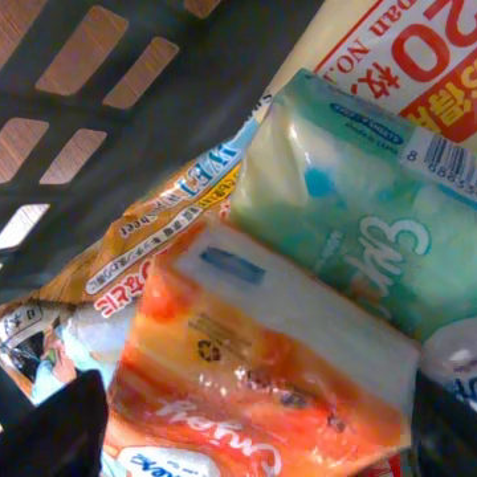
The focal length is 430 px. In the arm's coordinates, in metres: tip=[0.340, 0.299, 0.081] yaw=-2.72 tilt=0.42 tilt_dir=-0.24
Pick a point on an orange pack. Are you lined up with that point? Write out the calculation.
Orange pack: at (265, 346)
Spot straight below the gripper: (248, 391)
Offset right in the image ≈ 0.009 m
Offset up in the image ≈ 0.019 m
Image right, in the arm's axes = (cos(yaw), sin(yaw)) = (cos(-2.72), sin(-2.72)) = (-0.912, -0.409)
Image up, in the arm's axes = (-sin(yaw), cos(yaw)) = (0.409, -0.912)
Move = offset right × image right + offset up × image up = 0.009 × (-0.912, -0.409) + 0.019 × (0.409, -0.912) = (0.000, -0.021) m
Target = tip + move = (0.340, 0.299) + (0.000, -0.021) = (0.340, 0.278) m
Length of the move = √(0.000² + (-0.021)²) = 0.021 m
Lined up (within 0.02 m)? 0.021 ≥ 0.02, so no
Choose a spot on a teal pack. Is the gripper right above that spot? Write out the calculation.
Teal pack: at (425, 252)
Spot straight below the gripper: (248, 391)
Offset right in the image ≈ 0.033 m
Offset up in the image ≈ 0.035 m
Image right, in the arm's axes = (cos(yaw), sin(yaw)) = (cos(-2.72), sin(-2.72)) = (-0.912, -0.409)
Image up, in the arm's axes = (-sin(yaw), cos(yaw)) = (0.409, -0.912)
Move = offset right × image right + offset up × image up = 0.033 × (-0.912, -0.409) + 0.035 × (0.409, -0.912) = (-0.016, -0.045) m
Target = tip + move = (0.340, 0.299) + (-0.016, -0.045) = (0.324, 0.254) m
Length of the move = √((-0.016)² + (-0.045)²) = 0.048 m
Lined up (within 0.02 m)? 0.048 ≥ 0.02, so no
